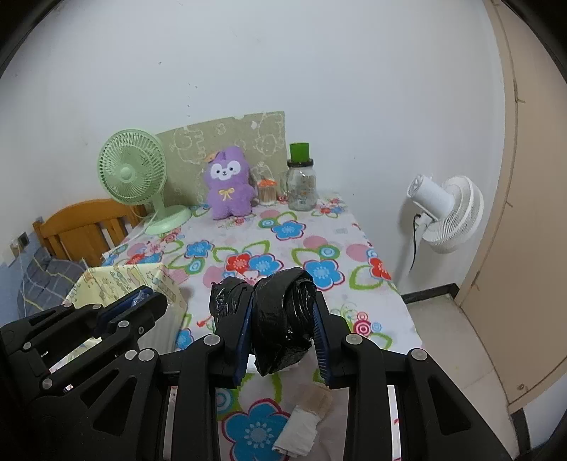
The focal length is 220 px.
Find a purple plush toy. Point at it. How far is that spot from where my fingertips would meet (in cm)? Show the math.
Where the fingertips would meet: pixel (283, 303), depth ≈ 12.9 cm
Purple plush toy: pixel (231, 194), depth ≈ 59.0 cm
Forward = object depth - fingertip depth = 59.0 - 12.9 = 46.1 cm
Right of the fingertips ≈ -14.2 cm
Down from the fingertips ≈ -17.2 cm
Distance = √(forward² + right² + down²) = √(46.1² + (-14.2)² + (-17.2)²) = 51.2 cm
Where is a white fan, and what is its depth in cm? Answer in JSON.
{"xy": [453, 205], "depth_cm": 53.9}
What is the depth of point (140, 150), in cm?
42.4
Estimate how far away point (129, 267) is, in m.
0.29
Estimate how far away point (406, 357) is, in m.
0.07
